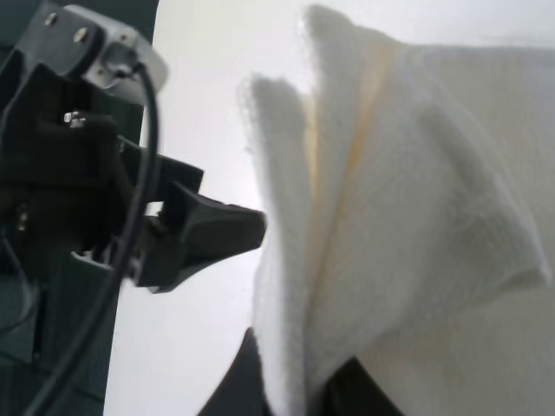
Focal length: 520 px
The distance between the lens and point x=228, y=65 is four hundred forty-three millimetres.
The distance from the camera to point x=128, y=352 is five hundred eighty-five millimetres.
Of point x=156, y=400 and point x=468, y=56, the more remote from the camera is point x=156, y=400.
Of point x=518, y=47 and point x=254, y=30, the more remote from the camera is point x=254, y=30.
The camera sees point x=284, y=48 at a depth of three hundred eighty-two millimetres.
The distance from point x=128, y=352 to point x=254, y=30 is three hundred seventy-four millimetres.
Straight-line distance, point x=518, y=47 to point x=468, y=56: twenty-one millimetres.
